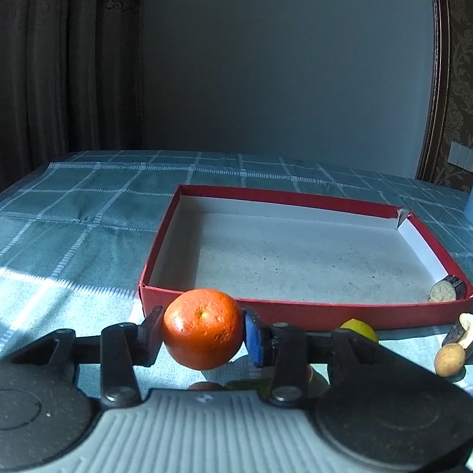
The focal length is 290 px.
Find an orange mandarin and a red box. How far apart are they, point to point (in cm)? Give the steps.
Orange mandarin: pixel (203, 334), depth ≈ 11.6 cm
Red box: pixel (308, 308), depth ≈ 18.0 cm
Offset across the image ≈ 7.0 cm
Depth offset = 18.0 - 11.6 = 6.4 cm
Distance = √(offset across the image² + depth offset²) = √(7.0² + 6.4²) = 9.5 cm
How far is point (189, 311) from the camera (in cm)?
12.2
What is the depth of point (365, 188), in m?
0.491
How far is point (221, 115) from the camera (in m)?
1.138
